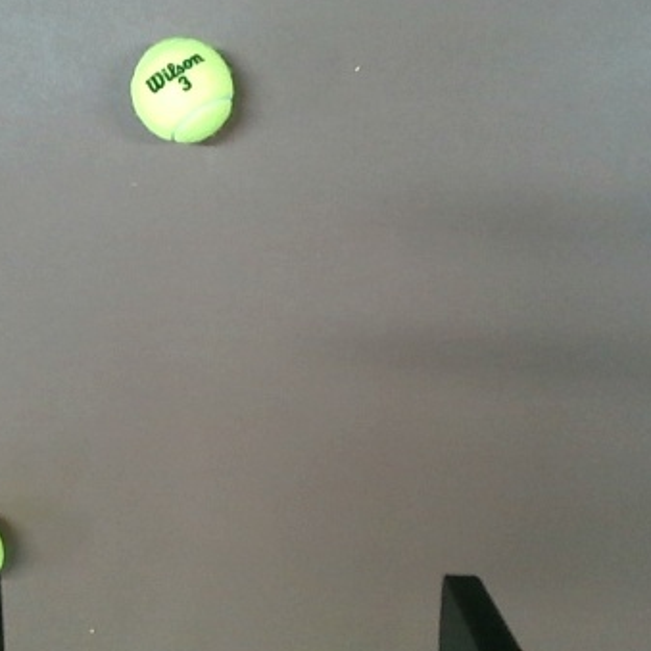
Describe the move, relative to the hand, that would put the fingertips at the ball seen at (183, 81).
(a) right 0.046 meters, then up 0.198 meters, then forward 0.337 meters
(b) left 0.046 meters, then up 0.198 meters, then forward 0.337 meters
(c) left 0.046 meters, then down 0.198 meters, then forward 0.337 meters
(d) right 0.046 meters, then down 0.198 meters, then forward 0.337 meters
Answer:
b
